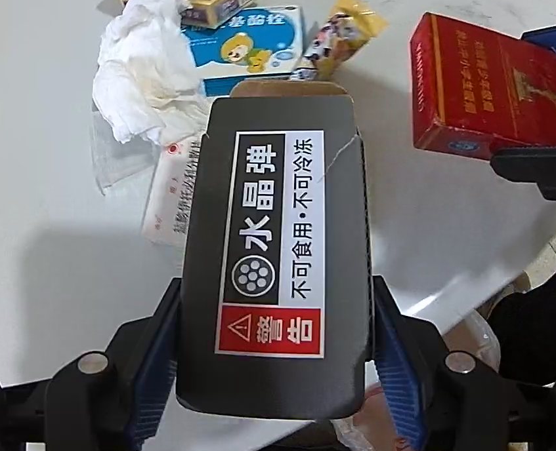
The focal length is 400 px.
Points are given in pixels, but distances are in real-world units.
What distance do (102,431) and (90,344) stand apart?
6.39 inches

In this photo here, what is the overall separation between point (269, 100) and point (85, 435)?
109mm

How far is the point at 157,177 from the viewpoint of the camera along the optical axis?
21.1 cm

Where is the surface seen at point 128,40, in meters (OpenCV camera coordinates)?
(-0.089, -0.107, 0.207)

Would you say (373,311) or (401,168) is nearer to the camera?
(373,311)

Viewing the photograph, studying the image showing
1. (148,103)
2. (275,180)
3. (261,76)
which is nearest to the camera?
(275,180)

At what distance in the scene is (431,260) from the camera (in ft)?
0.692

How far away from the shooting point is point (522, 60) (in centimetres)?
13.6

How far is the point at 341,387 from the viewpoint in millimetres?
94

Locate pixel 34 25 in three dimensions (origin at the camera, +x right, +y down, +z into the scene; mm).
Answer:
(-217, -171, 277)

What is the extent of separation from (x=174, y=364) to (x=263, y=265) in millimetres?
36

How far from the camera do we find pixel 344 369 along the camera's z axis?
0.095 meters

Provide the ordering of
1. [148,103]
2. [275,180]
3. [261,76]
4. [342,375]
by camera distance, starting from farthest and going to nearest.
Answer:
[261,76], [148,103], [275,180], [342,375]

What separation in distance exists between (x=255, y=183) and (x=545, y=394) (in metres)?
0.095

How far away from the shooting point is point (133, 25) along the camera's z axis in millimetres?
207

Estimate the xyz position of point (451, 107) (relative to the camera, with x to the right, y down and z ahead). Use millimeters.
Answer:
(61, -40, 128)

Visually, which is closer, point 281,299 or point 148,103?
point 281,299

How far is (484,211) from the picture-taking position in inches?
8.50

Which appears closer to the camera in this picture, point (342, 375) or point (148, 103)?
point (342, 375)

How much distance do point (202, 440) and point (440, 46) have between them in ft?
0.717

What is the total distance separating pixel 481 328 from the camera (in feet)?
1.534

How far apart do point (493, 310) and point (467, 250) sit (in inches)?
19.50

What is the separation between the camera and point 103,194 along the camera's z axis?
0.754ft
